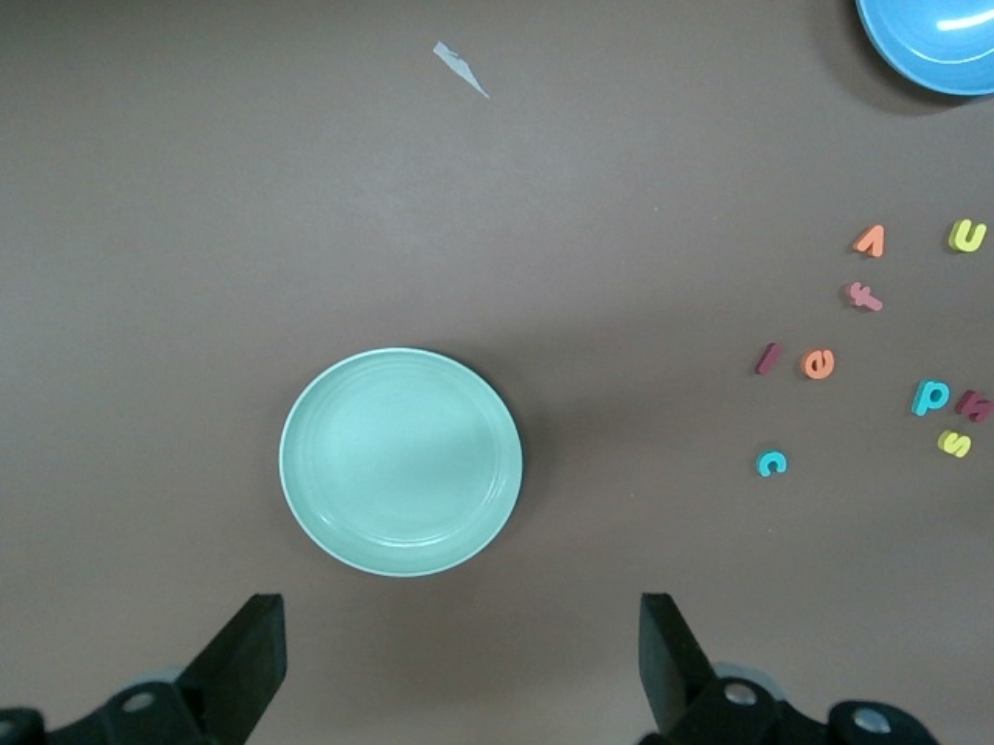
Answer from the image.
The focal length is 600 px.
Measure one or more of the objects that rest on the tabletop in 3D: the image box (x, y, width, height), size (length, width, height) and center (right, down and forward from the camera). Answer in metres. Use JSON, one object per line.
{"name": "blue plate", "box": [280, 348, 243, 228], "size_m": [0.194, 0.190, 0.020], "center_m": [-0.079, 0.076, 0.508]}

